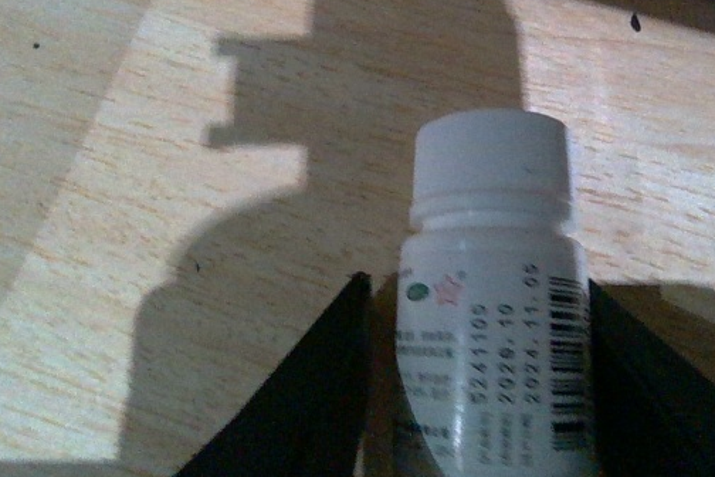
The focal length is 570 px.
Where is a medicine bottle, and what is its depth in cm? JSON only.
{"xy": [491, 234], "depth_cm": 8.3}
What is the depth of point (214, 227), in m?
0.11
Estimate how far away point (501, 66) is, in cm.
11.7
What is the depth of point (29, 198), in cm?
11.0
